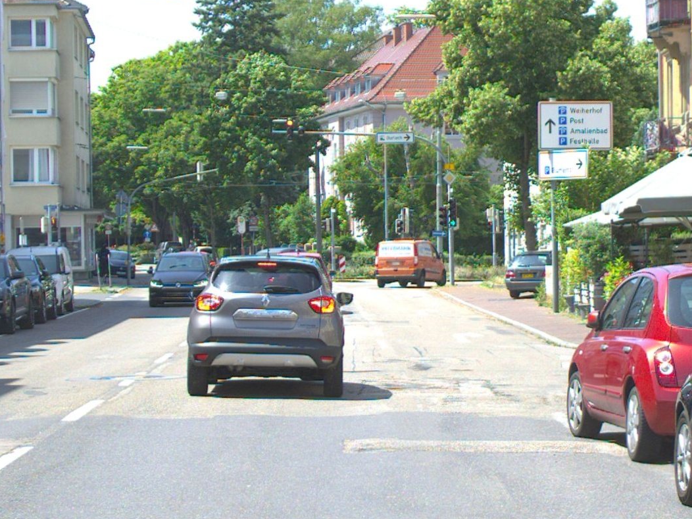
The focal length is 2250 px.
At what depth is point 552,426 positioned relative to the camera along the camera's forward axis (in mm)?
20499

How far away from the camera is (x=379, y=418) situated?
71.4 ft

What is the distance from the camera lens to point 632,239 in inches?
1864

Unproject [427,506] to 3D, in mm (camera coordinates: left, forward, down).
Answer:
(-509, 14040, 1531)

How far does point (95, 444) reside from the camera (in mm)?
18470

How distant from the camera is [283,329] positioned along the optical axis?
2424 centimetres

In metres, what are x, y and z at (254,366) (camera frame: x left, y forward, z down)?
(0.99, 24.38, 1.15)

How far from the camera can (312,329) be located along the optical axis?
2424 centimetres

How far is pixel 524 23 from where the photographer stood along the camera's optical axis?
262ft

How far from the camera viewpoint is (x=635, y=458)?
1752 centimetres

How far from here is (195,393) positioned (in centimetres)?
2508
